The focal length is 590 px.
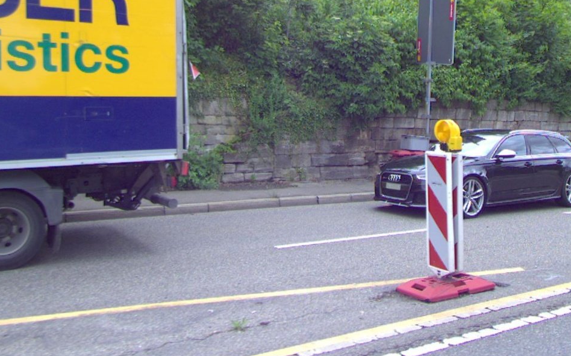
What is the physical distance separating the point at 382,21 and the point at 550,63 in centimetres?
669

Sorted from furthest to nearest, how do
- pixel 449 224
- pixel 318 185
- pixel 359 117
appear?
pixel 359 117 > pixel 318 185 > pixel 449 224

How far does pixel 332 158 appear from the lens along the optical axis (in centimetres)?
1377

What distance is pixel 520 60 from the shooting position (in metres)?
15.9

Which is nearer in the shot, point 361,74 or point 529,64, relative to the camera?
point 361,74

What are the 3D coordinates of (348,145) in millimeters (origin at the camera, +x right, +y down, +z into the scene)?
(1509, -745, 14070)

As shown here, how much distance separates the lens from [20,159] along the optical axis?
5.99 m

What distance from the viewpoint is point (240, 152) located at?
12.6 m

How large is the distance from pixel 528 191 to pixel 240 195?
17.6 feet

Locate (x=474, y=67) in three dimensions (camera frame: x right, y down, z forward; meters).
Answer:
(5.07, -2.84, 15.45)

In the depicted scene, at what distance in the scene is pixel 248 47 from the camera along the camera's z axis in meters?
13.4

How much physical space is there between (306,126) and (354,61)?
182 cm

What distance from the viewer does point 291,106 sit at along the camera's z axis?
13.1m

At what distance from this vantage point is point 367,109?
1405cm

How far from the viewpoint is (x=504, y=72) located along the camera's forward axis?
1631 cm

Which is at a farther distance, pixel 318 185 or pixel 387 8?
pixel 387 8

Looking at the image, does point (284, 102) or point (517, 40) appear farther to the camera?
point (517, 40)

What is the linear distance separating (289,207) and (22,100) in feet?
17.0

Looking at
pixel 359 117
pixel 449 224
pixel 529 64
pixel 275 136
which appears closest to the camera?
pixel 449 224

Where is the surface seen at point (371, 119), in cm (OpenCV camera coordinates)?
(212, -137, 1440)

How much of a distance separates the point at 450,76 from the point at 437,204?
34.8ft

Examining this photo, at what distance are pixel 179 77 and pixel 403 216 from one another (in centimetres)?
442

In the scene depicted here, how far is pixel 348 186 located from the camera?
473 inches
